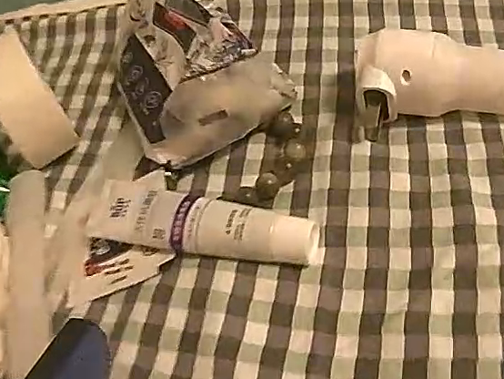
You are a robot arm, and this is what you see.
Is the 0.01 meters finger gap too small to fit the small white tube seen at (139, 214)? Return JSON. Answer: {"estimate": true}
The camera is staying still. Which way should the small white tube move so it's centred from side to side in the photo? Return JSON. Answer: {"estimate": "right"}
